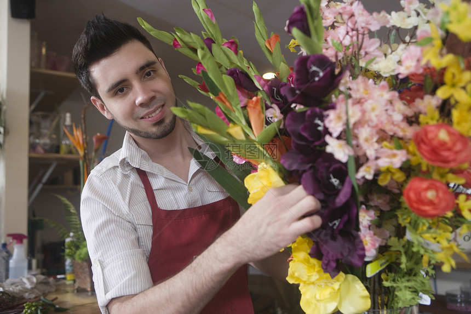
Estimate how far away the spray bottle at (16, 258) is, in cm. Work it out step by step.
Endpoints: (16, 233), (18, 278)
Actual size ≈ 19.3 cm
Size in the image = √((18 - 16)² + (278 - 233)²) = 45 px
Focal length ≈ 370 px
Depth = focal length × actual size / size in the image = 370 × 19.3 / 45 = 158.7 cm
